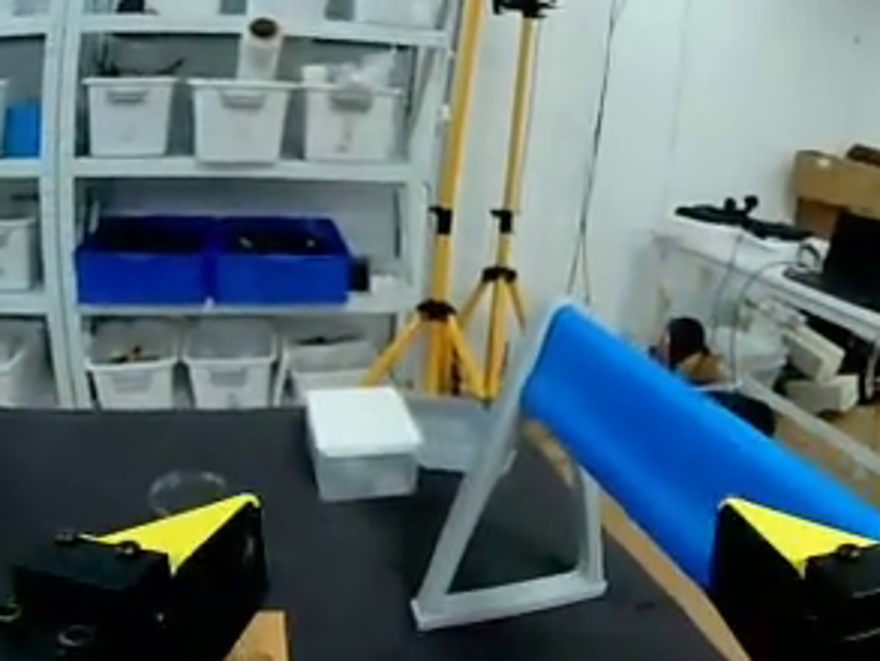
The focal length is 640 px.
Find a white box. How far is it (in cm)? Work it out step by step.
Pixel: (364, 437)
Edge pixels: (310, 444), (418, 444)
Apparent span = 418 − 310 = 108 px
Physical span ≈ 10.6 cm
Distance from the camera = focal length × physical span ÷ apparent span = 640 × 10.6 ÷ 108 = 62.8 cm
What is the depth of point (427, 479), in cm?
65.4
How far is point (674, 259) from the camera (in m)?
2.96
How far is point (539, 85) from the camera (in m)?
2.52
